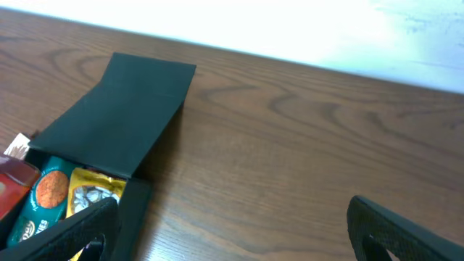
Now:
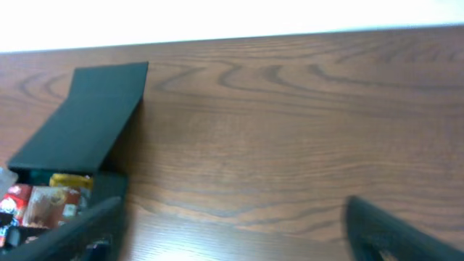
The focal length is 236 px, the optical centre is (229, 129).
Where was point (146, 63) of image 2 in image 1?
[194, 66]
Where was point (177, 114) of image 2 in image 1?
[219, 130]
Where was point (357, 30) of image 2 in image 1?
[424, 87]
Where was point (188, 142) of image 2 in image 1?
[226, 162]
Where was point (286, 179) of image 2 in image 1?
[326, 227]
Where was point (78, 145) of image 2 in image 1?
[110, 141]
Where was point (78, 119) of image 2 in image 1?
[111, 110]
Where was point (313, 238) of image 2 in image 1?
out of view
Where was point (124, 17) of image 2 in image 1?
[182, 14]
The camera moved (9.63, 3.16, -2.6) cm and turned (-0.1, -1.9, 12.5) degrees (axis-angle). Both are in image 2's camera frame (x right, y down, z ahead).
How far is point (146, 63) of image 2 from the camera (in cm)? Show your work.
In image 1: (194, 66)
Lens distortion: small
Without the rotation = (194, 66) rotated by (0.1, 1.9, -12.5) degrees = (189, 74)
Disparity in x = 189 - 146 = 43 px
Pixels from centre = 189 - 229 = -40 px
Depth = (focal length * move right - pixels from centre * move ahead) / disparity = (236 * 9.63 - (-40) * (-2.6)) / 43 = (2272.68 - 104) / 43 = 2168.68 / 43 = 50.4 cm
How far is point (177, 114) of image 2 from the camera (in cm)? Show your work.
In image 1: (219, 130)
Lens distortion: small
Without the rotation = (219, 130) rotated by (0.1, 1.9, -12.5) degrees = (227, 131)
Disparity in x = 227 - 177 = 50 px
Pixels from centre = 227 - 229 = -2 px
Depth = (focal length * move right - pixels from centre * move ahead) / disparity = (236 * 9.63 - (-2) * (-2.6)) / 50 = (2272.68 - 5.2) / 50 = 2267.48 / 50 = 45.3 cm
